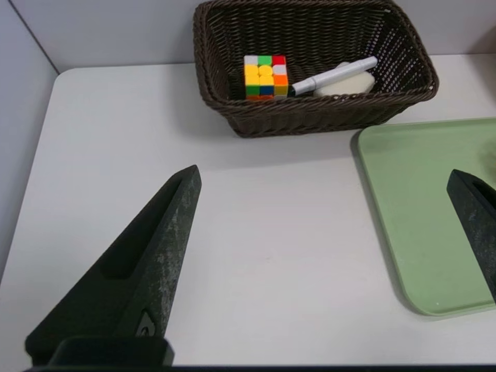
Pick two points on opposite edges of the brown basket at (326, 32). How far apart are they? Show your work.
Real size ≈ 29.7 cm
Edges: (197, 68), (433, 68)
Apparent size = 433 − 197 = 236 px
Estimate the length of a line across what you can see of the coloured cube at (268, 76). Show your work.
Real size ≈ 5.6 cm
Edges: (244, 78), (287, 75)
Apparent size = √((287 − 244)² + (78 − 75)²) = 43 px
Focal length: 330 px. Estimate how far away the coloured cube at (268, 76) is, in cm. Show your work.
Depth = focal length × real size / apparent size = 330 × 5.6 / 43 = 43.0 cm
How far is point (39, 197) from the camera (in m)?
0.401
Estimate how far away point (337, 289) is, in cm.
37.7
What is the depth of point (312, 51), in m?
0.527
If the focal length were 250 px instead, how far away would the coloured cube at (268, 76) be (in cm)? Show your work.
Depth = focal length × real size / apparent size = 250 × 5.6 / 43 = 32.6 cm
